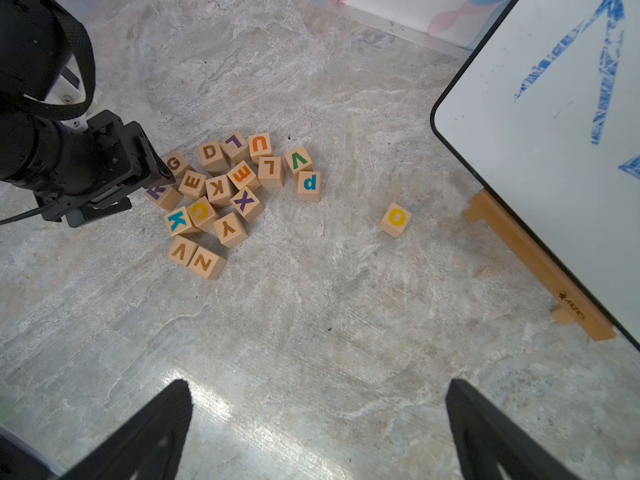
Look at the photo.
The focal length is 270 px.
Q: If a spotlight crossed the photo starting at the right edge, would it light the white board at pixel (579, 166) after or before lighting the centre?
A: before
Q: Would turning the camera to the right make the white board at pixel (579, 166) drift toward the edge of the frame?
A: no
